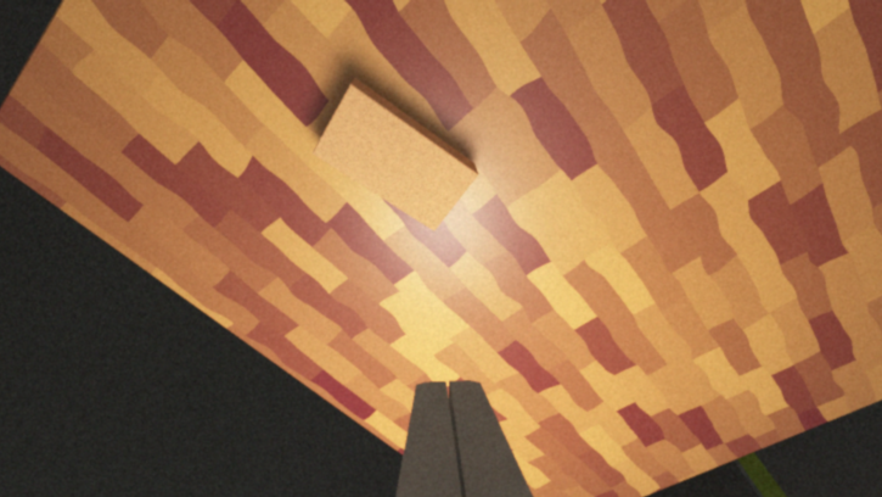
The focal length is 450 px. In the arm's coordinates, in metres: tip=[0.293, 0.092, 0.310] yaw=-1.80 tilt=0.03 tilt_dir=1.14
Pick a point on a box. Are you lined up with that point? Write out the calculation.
Box: pixel (394, 156)
Going straight down, the gripper lands at: (425, 122)
Offset right in the image ≈ -0.025 m
Offset up in the image ≈ -0.019 m
Image right, in the arm's axes = (cos(yaw), sin(yaw)) = (cos(-1.80), sin(-1.80)) = (-0.227, -0.974)
Image up, in the arm's axes = (-sin(yaw), cos(yaw)) = (0.974, -0.227)
Move = offset right × image right + offset up × image up = -0.025 × (-0.227, -0.974) + (-0.019) × (0.974, -0.227) = (-0.013, 0.029) m
Goal = tip + move = (0.293, 0.092) + (-0.013, 0.029) = (0.280, 0.121) m
Length of the move = √((-0.013)² + 0.029²) = 0.032 m
Lined up (within 0.02 m)? 0.032 ≥ 0.02, so no
